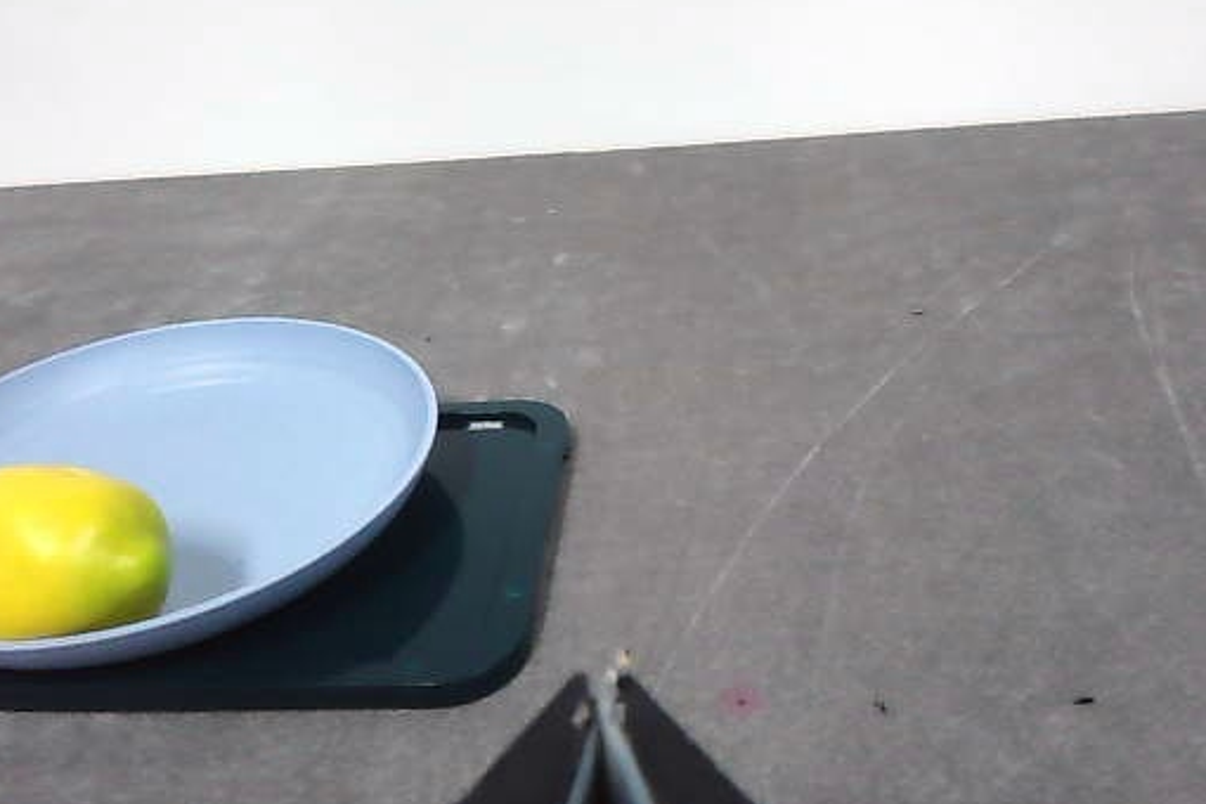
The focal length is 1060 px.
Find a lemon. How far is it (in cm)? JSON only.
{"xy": [31, 547], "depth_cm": 28.3}
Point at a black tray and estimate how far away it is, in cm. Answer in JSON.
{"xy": [426, 623], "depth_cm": 32.0}
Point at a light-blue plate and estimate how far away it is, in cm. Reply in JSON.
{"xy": [280, 433], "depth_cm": 40.3}
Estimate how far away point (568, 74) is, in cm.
69.3
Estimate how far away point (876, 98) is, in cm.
69.1
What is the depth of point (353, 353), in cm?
41.4
